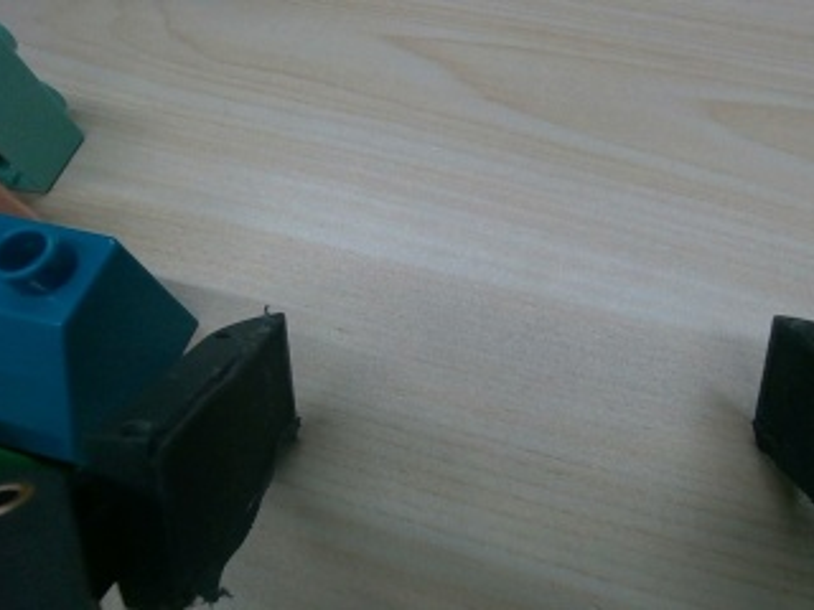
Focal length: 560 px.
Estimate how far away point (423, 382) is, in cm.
10.6
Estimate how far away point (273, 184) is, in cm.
12.9
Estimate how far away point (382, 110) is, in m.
0.140
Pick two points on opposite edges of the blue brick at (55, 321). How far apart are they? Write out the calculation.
Real size ≈ 3.5 cm
Edge pixels: (30, 450), (74, 229)
Apparent size = √((74 − 30)² + (450 − 229)²) = 225 px
